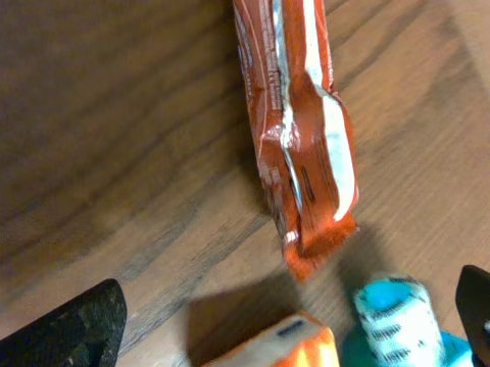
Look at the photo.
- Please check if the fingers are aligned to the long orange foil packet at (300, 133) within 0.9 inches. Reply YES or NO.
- NO
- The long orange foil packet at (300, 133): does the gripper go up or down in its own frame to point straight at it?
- Up.
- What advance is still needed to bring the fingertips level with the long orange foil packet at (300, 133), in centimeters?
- About 4.7 centimeters.
